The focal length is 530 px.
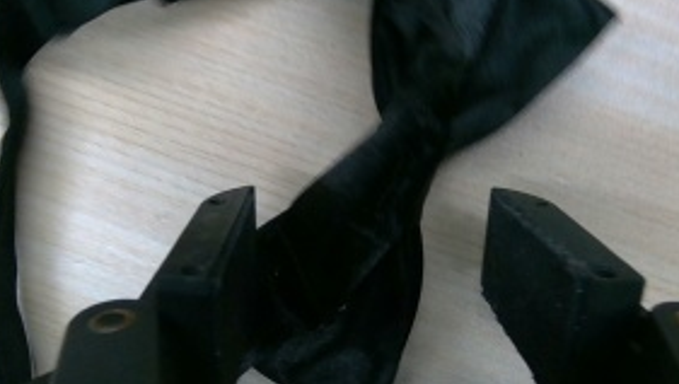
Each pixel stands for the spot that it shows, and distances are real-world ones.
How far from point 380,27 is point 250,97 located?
39 mm

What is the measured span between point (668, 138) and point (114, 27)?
0.128m

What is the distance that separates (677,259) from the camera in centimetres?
11.9

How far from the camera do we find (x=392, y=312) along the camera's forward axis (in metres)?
0.097

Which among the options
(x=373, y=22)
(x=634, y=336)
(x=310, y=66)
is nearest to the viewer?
(x=634, y=336)

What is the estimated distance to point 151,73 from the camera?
0.121m

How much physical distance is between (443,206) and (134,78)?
77 millimetres

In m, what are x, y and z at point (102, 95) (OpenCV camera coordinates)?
(-0.056, -0.023, 0.122)

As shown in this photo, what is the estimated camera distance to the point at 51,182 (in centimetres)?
12.3

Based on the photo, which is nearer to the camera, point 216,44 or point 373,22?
point 373,22

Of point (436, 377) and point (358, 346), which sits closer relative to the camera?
point (358, 346)

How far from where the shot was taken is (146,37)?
0.121m

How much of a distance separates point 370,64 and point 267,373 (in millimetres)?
68

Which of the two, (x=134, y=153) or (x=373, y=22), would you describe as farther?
(x=134, y=153)

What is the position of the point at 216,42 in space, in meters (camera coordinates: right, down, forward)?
(-0.028, -0.034, 0.120)

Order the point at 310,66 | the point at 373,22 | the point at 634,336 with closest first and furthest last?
the point at 634,336, the point at 373,22, the point at 310,66

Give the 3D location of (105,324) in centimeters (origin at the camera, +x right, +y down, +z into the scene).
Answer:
(-2.9, 1.7, 6.4)

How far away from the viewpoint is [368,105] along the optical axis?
0.394 ft

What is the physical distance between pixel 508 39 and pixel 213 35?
6.5 centimetres

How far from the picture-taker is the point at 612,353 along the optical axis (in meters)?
0.071

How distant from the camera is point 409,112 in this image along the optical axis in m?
0.091

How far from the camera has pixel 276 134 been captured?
12.1cm
